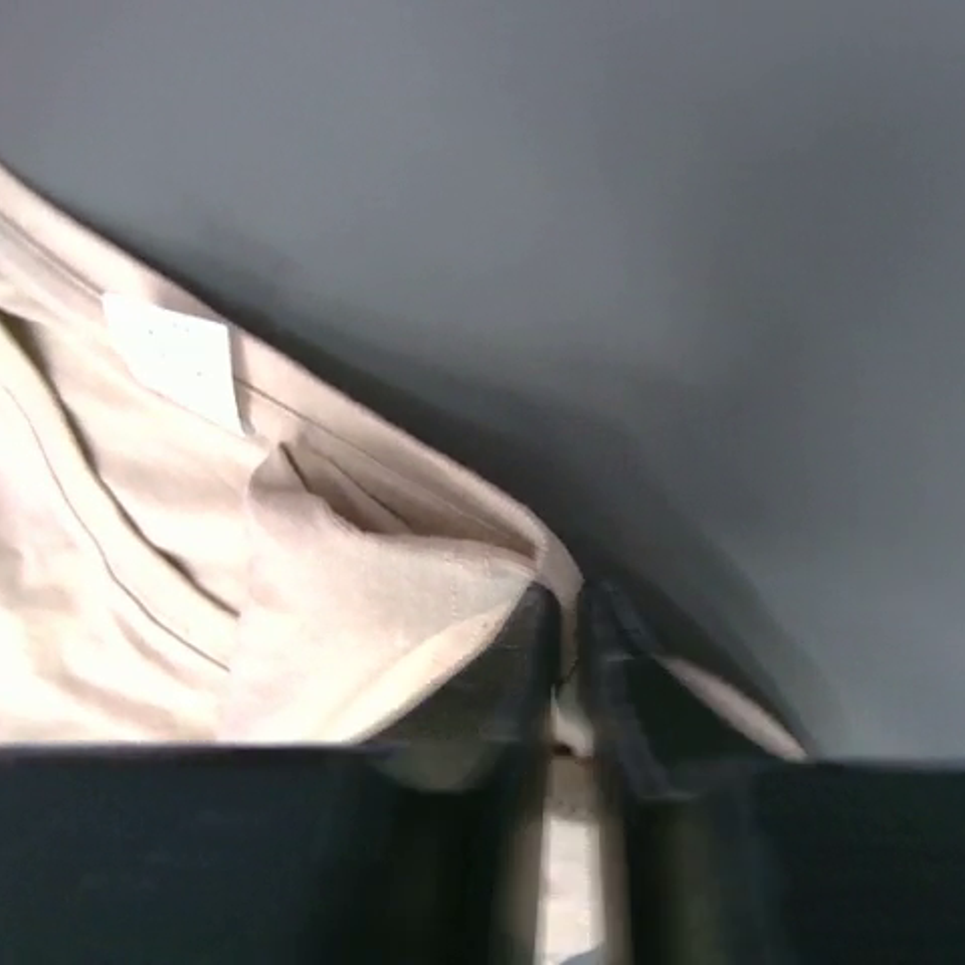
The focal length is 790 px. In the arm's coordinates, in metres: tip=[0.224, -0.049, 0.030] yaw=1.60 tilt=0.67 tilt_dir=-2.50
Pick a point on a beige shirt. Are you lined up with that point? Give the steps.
Beige shirt: at (181, 563)
Where the gripper would land if lowered straight down: (612, 556)
Error right in the image ≈ -0.121 m
Error up in the image ≈ -0.022 m
Image right, in the arm's axes = (cos(yaw), sin(yaw)) = (cos(1.60), sin(1.60)) = (-0.029, 1.000)
Image up, in the arm's axes = (-sin(yaw), cos(yaw)) = (-1.000, -0.029)
Move = error right × image right + error up × image up = -0.121 × (-0.029, 1.000) + (-0.022) × (-1.000, -0.029) = (0.026, -0.120) m
Target = tip + move = (0.224, -0.049) + (0.026, -0.120) = (0.250, -0.169) m
Distance to move = √(0.026² + (-0.120)²) = 0.123 m
Lined up (within 0.02 m)? 0.123 ≥ 0.02, so no
